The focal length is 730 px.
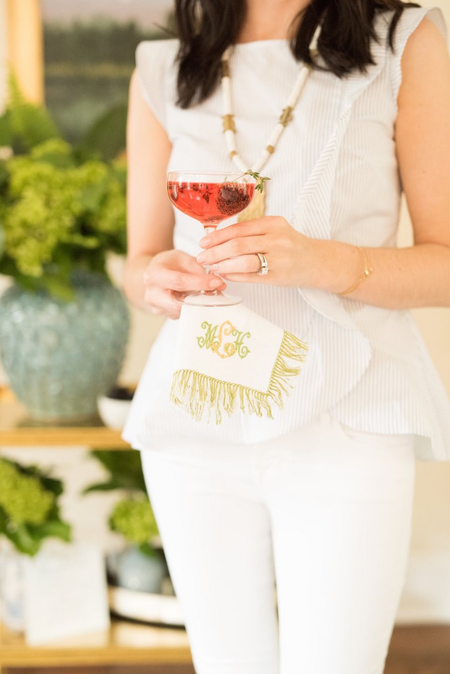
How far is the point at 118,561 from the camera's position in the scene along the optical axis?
2074 millimetres

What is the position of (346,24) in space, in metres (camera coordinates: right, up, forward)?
(0.18, 0.47, 1.09)

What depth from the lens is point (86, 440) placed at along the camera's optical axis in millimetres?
1776

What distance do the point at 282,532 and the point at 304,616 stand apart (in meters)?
0.12

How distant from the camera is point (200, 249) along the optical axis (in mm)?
1117

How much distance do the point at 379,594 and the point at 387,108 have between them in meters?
0.70

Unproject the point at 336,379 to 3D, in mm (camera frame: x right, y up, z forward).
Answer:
(156, -59, 1025)

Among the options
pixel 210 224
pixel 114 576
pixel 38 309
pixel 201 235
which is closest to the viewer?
pixel 210 224

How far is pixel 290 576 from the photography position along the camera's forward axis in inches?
42.4

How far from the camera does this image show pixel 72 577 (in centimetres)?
198

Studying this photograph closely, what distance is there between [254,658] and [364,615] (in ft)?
0.69

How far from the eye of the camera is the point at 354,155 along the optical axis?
105 centimetres

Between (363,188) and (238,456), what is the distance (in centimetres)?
43

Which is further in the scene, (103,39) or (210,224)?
(103,39)

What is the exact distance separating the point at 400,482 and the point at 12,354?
1070 millimetres

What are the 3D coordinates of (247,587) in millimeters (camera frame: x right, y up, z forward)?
(34, -386, 1128)

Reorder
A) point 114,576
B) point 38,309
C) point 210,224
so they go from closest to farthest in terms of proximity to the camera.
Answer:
point 210,224
point 38,309
point 114,576

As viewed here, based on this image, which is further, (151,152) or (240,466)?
(151,152)

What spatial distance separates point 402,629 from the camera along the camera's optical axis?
230 cm

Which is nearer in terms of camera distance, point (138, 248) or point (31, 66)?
point (138, 248)

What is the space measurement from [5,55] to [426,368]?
1819mm

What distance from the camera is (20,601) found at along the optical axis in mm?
1953

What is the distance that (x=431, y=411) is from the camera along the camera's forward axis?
1.07 m
